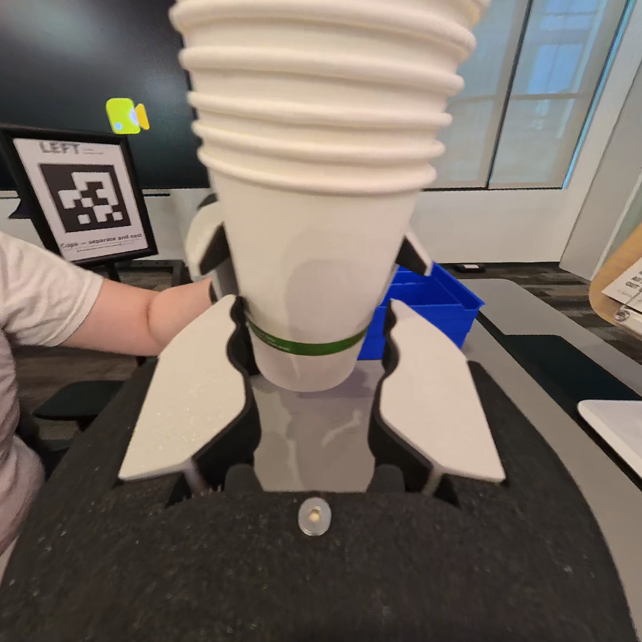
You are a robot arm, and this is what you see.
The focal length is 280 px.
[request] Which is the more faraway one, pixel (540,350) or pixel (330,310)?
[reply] Pixel (540,350).
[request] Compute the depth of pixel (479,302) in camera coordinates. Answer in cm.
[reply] Roughly 40.5 cm.
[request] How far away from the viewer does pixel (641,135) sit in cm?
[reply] Roughly 223.0 cm.
